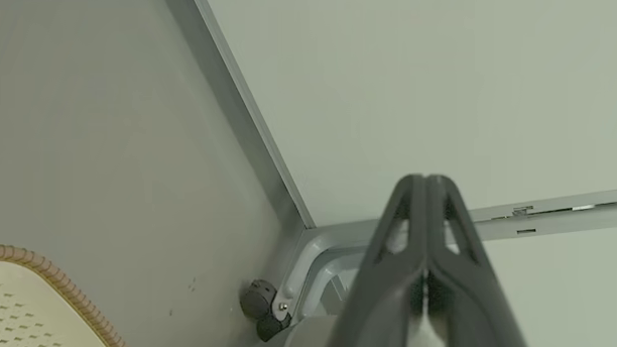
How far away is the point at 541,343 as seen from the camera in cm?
102.7

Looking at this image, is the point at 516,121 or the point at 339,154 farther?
the point at 339,154

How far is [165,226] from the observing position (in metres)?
0.758

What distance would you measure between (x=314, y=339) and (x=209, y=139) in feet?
1.206

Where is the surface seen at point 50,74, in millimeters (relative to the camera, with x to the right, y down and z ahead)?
(-292, -116, 633)

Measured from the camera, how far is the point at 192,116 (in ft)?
2.765

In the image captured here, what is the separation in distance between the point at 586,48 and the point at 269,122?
0.526 metres

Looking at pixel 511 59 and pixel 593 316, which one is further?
pixel 593 316

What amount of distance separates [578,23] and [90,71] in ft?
2.143

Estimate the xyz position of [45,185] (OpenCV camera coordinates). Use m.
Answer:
(-0.283, 0.012, 0.608)

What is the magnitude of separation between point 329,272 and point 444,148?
36.6 cm

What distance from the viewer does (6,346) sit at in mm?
481

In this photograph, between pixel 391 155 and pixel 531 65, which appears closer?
pixel 531 65

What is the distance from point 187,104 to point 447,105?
1.363 feet

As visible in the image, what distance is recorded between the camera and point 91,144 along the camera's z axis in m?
0.667

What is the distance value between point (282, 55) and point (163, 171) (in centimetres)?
24.9

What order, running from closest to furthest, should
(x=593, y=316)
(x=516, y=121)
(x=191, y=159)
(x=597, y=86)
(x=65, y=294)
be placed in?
1. (x=65, y=294)
2. (x=597, y=86)
3. (x=516, y=121)
4. (x=191, y=159)
5. (x=593, y=316)

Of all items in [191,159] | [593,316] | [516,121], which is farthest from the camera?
[593,316]

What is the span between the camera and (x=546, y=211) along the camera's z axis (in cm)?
84.4

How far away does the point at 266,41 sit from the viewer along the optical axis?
79.4cm

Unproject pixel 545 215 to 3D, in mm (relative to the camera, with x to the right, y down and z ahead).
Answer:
(434, 77, 845)

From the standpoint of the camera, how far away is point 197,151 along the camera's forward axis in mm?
844

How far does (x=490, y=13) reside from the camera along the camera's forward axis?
662mm
